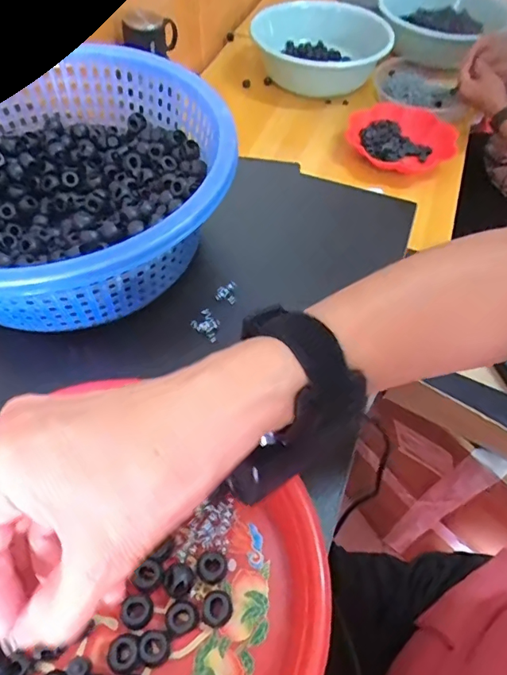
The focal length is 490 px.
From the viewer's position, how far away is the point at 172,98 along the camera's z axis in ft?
1.418

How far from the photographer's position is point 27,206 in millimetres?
429

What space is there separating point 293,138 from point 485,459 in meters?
0.731

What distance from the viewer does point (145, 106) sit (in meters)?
0.453

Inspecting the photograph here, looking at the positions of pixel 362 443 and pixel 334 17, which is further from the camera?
pixel 334 17

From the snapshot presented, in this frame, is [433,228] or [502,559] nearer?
[502,559]

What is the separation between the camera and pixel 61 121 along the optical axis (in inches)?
18.45

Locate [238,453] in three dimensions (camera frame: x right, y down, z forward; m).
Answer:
(-0.006, 0.044, 0.187)

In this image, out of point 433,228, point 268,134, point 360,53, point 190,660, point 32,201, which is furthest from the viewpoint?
point 360,53

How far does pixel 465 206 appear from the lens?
1249 mm

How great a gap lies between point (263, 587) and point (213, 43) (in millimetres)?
1234

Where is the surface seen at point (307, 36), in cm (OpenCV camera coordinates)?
(12.9, -72.4, 115.9)

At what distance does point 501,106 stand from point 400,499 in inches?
29.79

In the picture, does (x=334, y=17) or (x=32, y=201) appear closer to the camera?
(x=32, y=201)

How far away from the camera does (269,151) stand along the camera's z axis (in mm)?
1031

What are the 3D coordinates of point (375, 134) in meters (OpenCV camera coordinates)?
(0.238, -0.396, 0.943)

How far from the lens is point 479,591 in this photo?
36.2 centimetres

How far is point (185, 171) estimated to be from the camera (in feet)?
1.354

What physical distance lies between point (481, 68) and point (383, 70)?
22.9cm

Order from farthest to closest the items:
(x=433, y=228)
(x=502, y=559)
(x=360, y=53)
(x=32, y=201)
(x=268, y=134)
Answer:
(x=360, y=53)
(x=268, y=134)
(x=433, y=228)
(x=32, y=201)
(x=502, y=559)

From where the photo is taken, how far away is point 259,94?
1.087m

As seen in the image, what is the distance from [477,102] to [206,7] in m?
0.625

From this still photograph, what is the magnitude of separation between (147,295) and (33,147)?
20.3 cm
